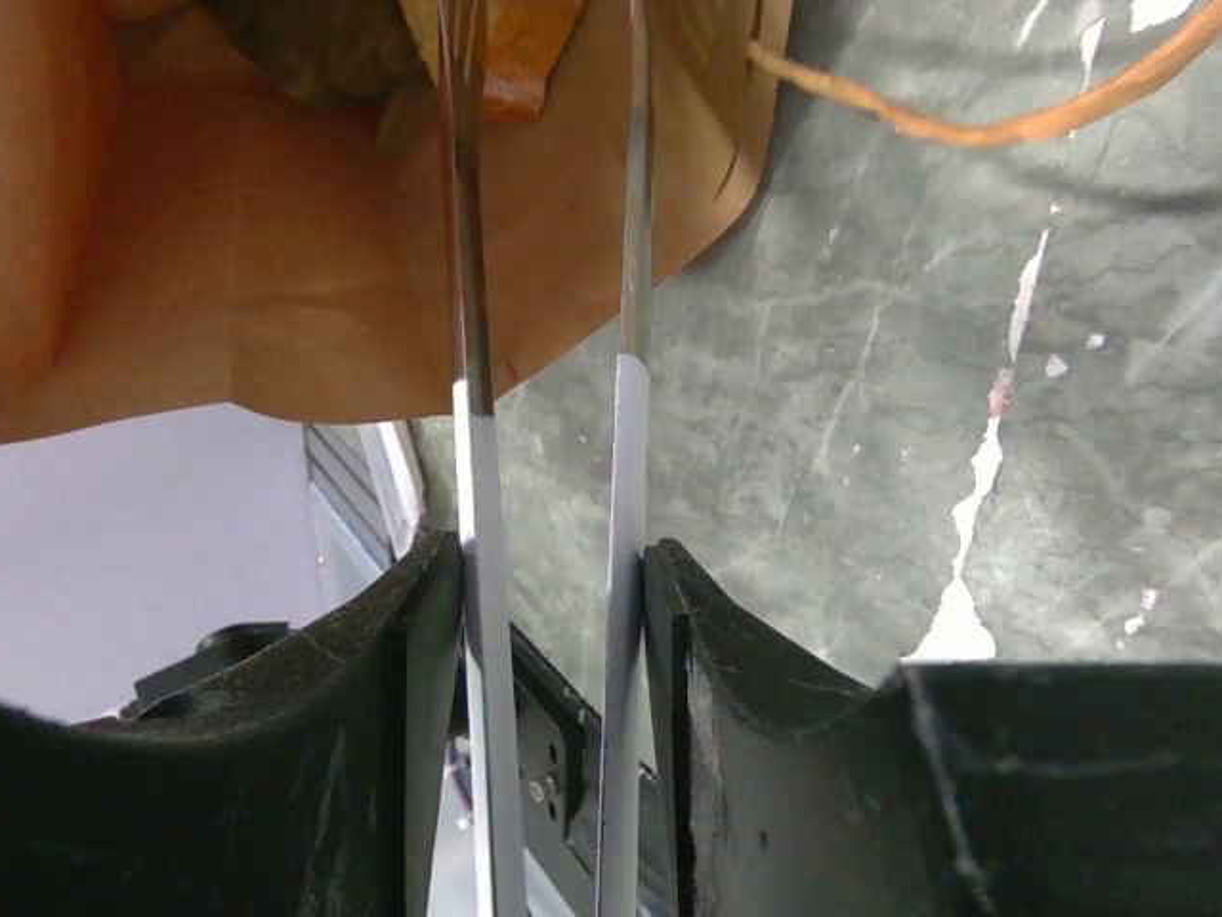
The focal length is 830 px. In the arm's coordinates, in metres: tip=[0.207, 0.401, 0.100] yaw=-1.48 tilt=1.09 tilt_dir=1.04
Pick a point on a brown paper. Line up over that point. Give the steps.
Brown paper: pixel (94, 243)
Spot straight below the gripper: (884, 469)
Offset right in the picture: about -0.148 m
Offset up in the picture: about 0.050 m
Picture right, in the arm's axes = (cos(yaw), sin(yaw)) = (cos(-1.48), sin(-1.48)) = (0.091, -0.996)
Picture up, in the arm's axes = (-sin(yaw), cos(yaw)) = (0.996, 0.091)
Move = offset right * picture right + offset up * picture up = -0.148 * (0.091, -0.996) + 0.050 * (0.996, 0.091) = (0.036, 0.152) m
Goal = tip + move = (0.207, 0.401) + (0.036, 0.152) = (0.243, 0.553) m
Length of the move = sqrt(0.036^2 + 0.152^2) = 0.156 m
Already lined up (within 0.02 m)? 0.156 >= 0.02, so no
